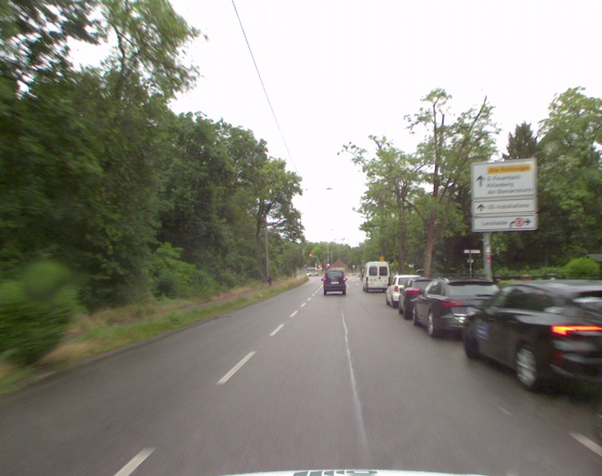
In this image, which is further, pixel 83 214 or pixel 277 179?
pixel 277 179

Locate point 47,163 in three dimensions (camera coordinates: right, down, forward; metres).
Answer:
(-8.95, -2.57, 19.26)

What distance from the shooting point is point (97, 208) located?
2165 cm

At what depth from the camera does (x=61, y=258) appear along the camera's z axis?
22276mm

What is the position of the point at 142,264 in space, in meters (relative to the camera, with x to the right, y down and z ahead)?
(-7.27, 1.25, 24.57)

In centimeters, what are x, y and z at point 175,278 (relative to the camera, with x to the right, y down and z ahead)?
(-833, 275, 3523)

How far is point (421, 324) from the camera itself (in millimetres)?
15217

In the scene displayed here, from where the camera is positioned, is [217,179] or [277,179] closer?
[217,179]

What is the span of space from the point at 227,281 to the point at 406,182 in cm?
2581

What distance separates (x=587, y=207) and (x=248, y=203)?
156 feet

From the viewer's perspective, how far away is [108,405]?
6.48 meters

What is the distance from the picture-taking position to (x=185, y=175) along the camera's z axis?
137 ft

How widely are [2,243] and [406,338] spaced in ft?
52.8

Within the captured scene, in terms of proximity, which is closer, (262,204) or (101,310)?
(101,310)

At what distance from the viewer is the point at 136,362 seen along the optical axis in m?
9.85

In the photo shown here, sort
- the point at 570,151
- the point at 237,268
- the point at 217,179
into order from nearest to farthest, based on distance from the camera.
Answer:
the point at 570,151 → the point at 217,179 → the point at 237,268

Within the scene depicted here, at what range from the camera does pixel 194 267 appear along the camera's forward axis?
1674 inches

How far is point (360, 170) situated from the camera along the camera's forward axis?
132ft

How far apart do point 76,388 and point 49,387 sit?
0.87 metres

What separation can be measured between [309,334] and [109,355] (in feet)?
15.6

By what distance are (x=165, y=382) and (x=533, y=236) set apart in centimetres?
3352

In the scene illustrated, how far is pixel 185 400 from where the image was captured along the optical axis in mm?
6502

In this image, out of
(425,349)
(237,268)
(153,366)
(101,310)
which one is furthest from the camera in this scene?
(237,268)
